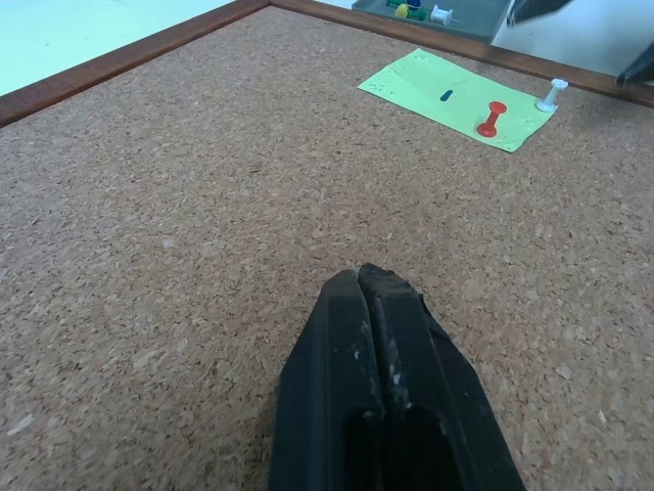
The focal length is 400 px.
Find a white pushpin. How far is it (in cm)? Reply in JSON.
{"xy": [546, 104], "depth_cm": 17.1}
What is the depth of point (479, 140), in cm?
15.5
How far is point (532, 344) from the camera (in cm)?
9.9
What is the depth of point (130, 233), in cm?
11.7
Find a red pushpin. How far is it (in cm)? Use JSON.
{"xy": [486, 128], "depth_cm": 15.8}
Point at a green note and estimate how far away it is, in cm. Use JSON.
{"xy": [414, 82], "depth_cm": 18.4}
